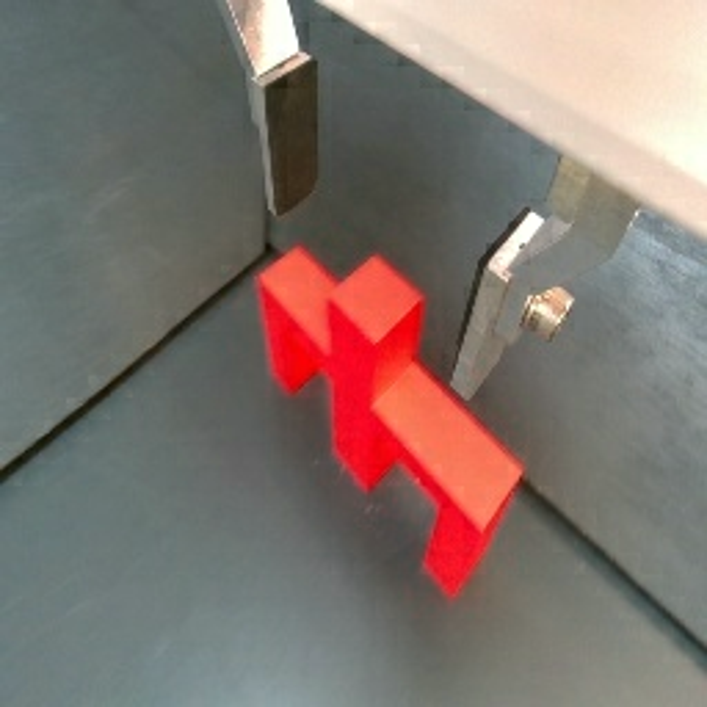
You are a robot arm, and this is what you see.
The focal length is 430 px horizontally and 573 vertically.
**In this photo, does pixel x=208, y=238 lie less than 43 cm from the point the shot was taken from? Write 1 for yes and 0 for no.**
1

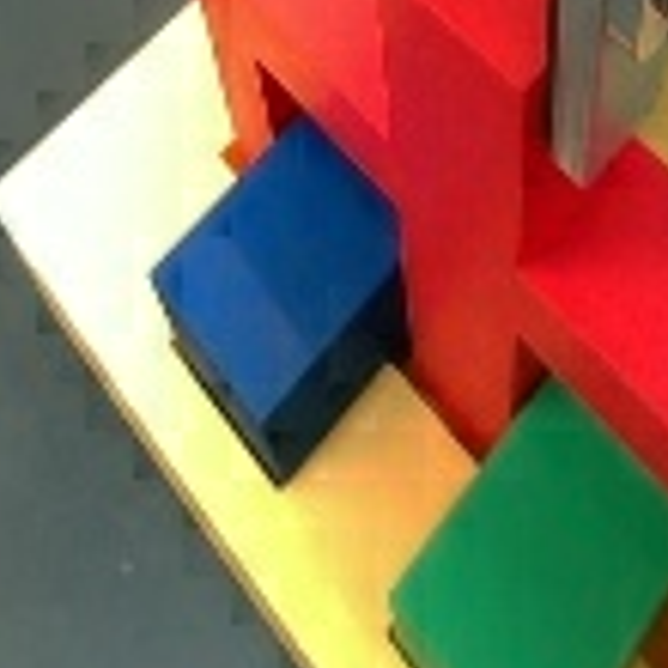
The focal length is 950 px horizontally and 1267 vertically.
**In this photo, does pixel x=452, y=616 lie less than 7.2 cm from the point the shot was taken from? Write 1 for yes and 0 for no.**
0

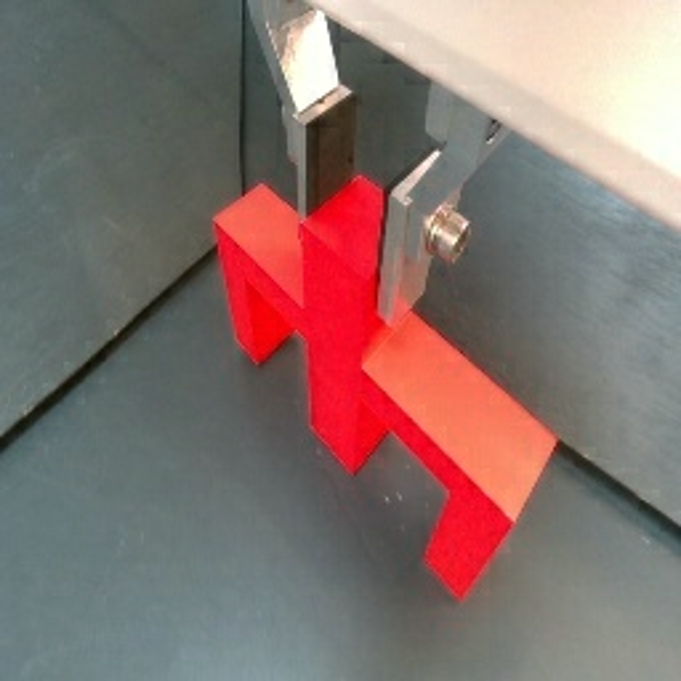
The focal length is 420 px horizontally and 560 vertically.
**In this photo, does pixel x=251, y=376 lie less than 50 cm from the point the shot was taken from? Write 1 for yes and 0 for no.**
1

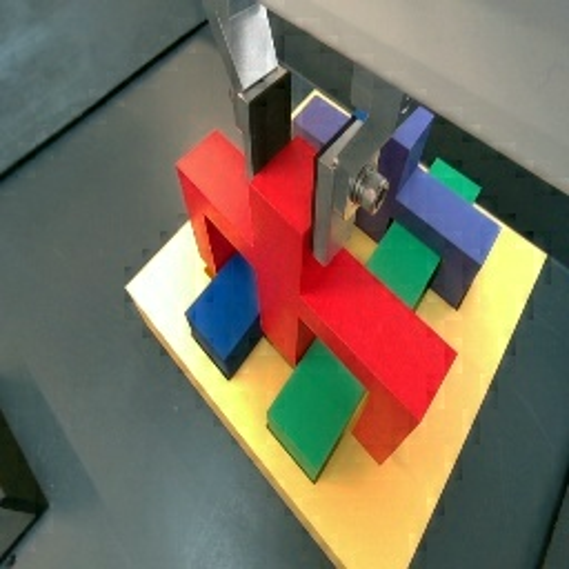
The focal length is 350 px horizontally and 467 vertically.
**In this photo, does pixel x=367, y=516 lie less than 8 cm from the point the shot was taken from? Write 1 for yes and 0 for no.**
0

